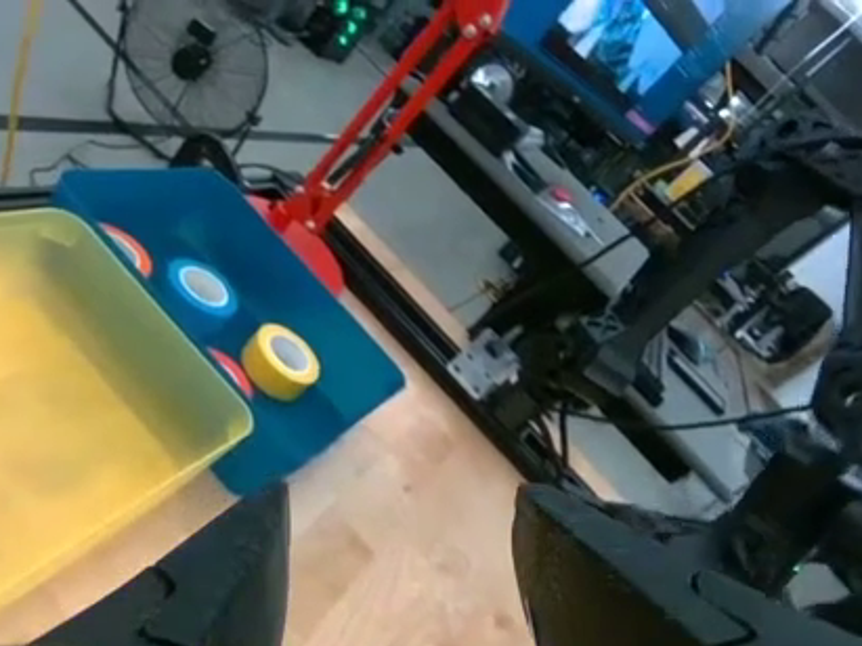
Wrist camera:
Compared with the right side of the image, does the left side show more or less of the yellow tape roll?

more

Taking x to grow rightward, would the offset dx = x_centre - x_object for the yellow tape roll be positive or negative?

positive

